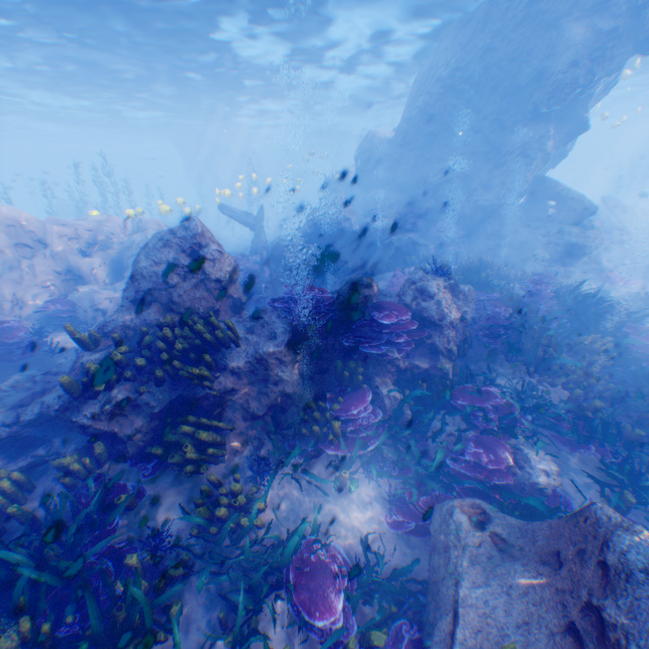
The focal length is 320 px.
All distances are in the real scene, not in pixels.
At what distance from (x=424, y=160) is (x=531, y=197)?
6.26 meters

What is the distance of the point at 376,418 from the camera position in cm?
668

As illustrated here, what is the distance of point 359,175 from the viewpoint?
23.2m

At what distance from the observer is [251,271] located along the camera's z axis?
15.5m

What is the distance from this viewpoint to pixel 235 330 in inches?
251

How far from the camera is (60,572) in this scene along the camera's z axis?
4.63 meters

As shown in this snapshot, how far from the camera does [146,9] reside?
14.5 m

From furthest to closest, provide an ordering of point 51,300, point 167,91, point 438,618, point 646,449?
1. point 167,91
2. point 51,300
3. point 646,449
4. point 438,618

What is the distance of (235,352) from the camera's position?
636cm

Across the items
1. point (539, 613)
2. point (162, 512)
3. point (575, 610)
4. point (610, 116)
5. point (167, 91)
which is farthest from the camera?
point (610, 116)

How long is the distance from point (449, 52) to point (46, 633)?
23.0m

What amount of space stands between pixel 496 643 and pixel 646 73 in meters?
40.0

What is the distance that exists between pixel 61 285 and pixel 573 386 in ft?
52.3

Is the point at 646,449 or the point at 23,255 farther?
the point at 23,255

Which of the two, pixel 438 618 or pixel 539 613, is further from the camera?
pixel 438 618

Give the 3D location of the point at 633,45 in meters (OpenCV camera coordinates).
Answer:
(12.12, -10.97, 12.74)

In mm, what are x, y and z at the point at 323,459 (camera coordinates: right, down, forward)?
(-10, 2668, 6395)

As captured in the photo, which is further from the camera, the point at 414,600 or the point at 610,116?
the point at 610,116

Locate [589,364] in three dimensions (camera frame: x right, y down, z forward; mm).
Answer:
(6582, 994, 8055)

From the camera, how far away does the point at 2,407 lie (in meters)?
6.46

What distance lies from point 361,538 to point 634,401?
6.66m

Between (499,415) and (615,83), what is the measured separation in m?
19.4

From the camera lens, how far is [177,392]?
6.35m
